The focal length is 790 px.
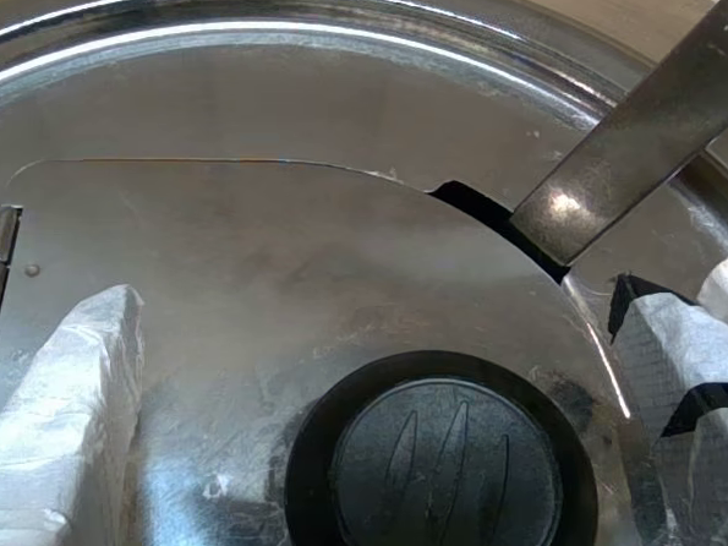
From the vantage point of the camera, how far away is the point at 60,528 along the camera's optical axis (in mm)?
60

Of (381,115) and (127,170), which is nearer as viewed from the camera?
(127,170)

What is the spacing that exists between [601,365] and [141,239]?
0.219ft

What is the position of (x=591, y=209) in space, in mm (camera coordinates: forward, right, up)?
(138, 39, 11)

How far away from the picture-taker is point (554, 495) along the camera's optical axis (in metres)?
0.111

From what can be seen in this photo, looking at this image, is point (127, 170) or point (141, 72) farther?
point (141, 72)

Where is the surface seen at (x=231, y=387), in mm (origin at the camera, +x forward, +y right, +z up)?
(103, -18, -15)

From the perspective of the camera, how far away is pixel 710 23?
12.8 cm

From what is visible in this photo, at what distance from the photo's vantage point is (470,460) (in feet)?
0.368

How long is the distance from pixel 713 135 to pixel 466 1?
6.6 centimetres

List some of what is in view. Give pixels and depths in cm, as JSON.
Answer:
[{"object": "lid", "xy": [269, 238], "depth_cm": 11.5}, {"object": "black knob", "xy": [439, 501], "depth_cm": 10.9}, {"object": "ladle handle", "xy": [699, 78], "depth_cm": 13.2}]

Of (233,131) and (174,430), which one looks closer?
(174,430)

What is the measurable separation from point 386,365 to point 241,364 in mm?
24

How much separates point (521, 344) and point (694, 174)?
0.244 ft

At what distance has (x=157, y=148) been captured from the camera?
12.8 cm

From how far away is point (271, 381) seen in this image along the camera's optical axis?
0.341ft

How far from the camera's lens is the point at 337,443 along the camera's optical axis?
0.372 feet

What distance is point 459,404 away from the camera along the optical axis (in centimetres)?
11.6
